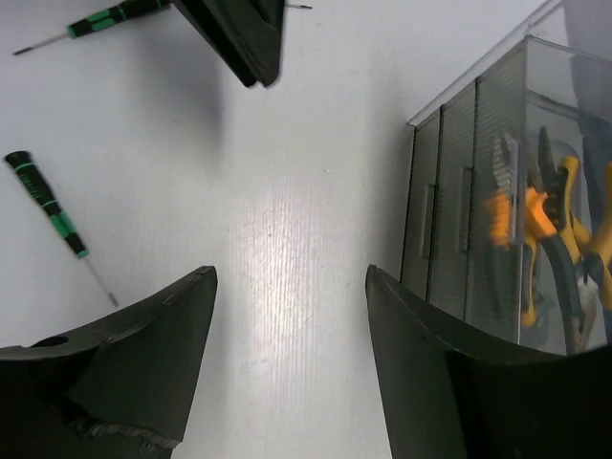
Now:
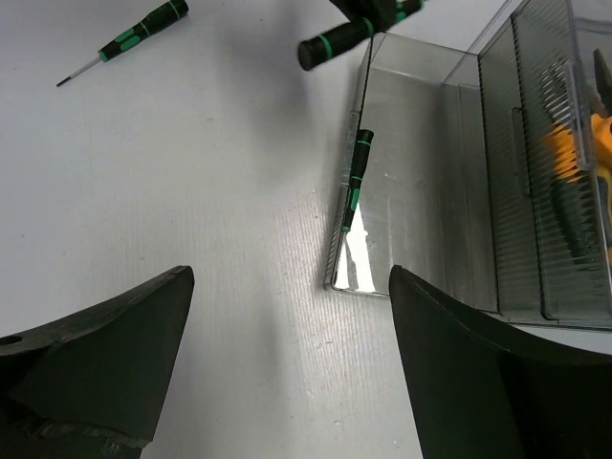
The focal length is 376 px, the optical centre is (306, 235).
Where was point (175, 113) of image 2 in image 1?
[141, 107]
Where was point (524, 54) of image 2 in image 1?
[482, 119]
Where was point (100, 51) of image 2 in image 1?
[69, 27]
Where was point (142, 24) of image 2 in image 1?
[119, 7]
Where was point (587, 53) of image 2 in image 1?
[534, 127]
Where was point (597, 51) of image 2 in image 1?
[543, 127]
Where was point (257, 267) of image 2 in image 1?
hidden
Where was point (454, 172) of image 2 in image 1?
[406, 210]
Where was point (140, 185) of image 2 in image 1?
[93, 176]
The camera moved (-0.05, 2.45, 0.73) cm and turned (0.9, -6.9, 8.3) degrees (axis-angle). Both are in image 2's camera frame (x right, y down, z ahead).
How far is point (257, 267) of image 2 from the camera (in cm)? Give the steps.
Match in image 1: hidden, so can't triangulate
Estimated depth ≈ 33.6 cm
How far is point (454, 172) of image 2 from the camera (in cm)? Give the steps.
Match in image 1: (406, 210)
Lens distortion: small
Corrected for the turn = (406, 210) rotated by (-0.9, 6.9, -8.3) degrees = (452, 197)
Parallax in y = 197 − 172 = 25 px
Pixels from centre = 197 − 235 = -38 px
Depth = (focal length × move down − pixels from centre × move ahead) ÷ parallax = (376 × 2.45 − (-38) × 0.73) ÷ 25 = (921.2 − (-27.74)) ÷ 25 = 948.94 ÷ 25 = 38.0 cm
